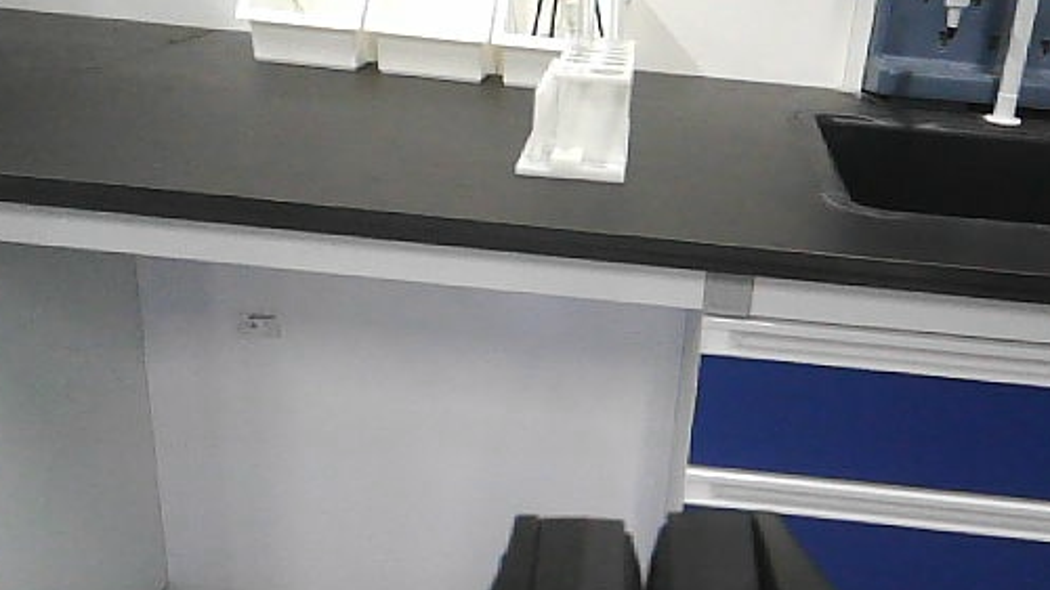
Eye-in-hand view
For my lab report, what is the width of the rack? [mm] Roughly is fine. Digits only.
87
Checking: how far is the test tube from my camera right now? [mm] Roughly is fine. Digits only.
1368
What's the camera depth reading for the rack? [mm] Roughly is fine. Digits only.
956
